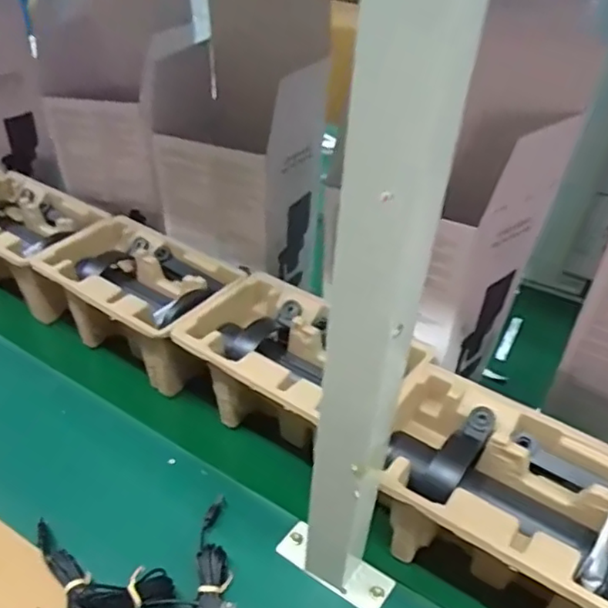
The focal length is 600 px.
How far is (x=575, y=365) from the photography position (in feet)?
2.017

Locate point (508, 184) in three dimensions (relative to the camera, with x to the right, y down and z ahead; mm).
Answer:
(160, -90, 525)

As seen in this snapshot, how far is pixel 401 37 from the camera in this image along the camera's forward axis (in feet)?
0.884

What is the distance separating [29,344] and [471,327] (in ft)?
1.897

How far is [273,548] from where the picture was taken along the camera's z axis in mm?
520

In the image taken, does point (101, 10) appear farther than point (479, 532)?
Yes

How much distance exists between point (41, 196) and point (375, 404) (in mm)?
656

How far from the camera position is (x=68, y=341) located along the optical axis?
80.6 cm

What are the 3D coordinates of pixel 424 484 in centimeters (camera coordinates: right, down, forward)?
(9.8, 15.0, 49.2)

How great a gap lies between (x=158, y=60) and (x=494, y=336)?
0.459 m

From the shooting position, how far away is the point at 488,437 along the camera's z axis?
0.518 meters

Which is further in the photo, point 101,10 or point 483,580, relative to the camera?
point 101,10

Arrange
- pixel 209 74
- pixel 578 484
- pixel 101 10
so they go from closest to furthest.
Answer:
pixel 578 484, pixel 209 74, pixel 101 10

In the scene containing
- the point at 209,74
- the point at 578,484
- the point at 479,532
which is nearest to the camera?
the point at 479,532

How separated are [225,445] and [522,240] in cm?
35.8

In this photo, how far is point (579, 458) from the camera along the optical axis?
0.514 meters

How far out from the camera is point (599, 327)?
1.911ft

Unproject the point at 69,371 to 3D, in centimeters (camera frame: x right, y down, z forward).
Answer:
(-33.3, 9.6, 81.3)

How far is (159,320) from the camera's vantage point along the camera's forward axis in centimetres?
63.2

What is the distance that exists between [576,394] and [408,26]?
1.538 feet

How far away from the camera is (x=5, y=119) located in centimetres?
90.4

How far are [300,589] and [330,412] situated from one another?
232 mm

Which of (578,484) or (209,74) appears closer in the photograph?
(578,484)
